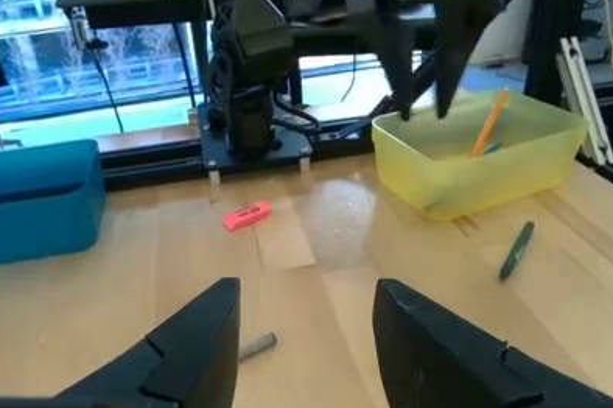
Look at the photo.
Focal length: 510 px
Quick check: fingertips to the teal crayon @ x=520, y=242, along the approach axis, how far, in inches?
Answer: About 12.2 inches, forward only.
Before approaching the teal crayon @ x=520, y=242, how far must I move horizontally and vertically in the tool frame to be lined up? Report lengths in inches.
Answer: Go 8.4 inches to the right and 4.6 inches down.
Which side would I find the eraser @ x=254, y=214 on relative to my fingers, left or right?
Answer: Should be left.
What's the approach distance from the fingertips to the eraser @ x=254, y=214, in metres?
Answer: 0.383 metres from the fingertips.
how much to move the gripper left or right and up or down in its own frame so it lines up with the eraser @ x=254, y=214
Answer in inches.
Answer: To center the eraser @ x=254, y=214 on the tool axis, the gripper moves 0.9 inches to the left and 4.7 inches down.
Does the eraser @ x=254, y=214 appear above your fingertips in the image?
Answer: Yes.
